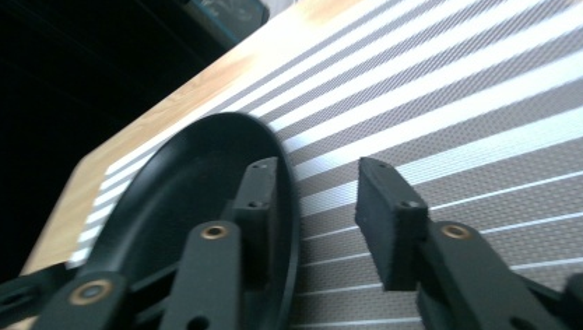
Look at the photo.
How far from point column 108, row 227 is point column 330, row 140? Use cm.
Around 19 cm.
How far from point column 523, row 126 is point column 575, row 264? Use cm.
Around 5 cm.
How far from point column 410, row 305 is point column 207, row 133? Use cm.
Around 17 cm.
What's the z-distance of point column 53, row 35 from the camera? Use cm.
Point column 53, row 35 sits about 102 cm away.
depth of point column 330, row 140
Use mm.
Roughly 174 mm.
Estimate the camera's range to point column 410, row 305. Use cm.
I'd estimate 11 cm.
